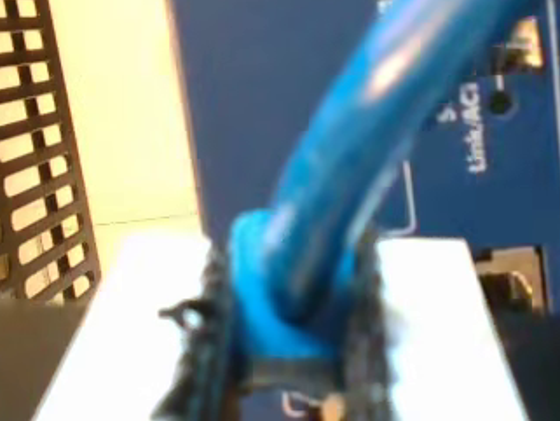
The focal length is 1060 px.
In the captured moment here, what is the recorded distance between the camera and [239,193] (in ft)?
0.363

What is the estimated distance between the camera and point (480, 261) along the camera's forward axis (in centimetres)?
10.8

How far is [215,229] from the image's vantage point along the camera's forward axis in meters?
0.112

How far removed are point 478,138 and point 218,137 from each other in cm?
2.6

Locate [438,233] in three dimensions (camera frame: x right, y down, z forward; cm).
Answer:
(1.6, 0.2, 10.8)

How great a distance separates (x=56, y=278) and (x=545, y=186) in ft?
1.322

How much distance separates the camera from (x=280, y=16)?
107 millimetres

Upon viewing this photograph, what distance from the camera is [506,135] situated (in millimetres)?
106

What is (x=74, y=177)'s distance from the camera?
0.527 metres

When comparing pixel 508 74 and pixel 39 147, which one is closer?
pixel 508 74

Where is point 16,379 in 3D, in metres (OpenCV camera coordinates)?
(-0.020, 0.013, 0.080)

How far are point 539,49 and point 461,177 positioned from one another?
1.4 centimetres

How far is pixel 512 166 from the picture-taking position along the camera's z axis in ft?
0.348

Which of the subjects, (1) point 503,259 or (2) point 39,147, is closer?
(1) point 503,259

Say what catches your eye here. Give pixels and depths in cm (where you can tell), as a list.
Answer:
- dark blue switch panel (257,62): 10.8 cm
- thin bright blue cable (388,114)

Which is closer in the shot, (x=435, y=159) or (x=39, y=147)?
(x=435, y=159)

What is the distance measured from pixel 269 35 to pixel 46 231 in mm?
391

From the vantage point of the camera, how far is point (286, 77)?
0.108 metres
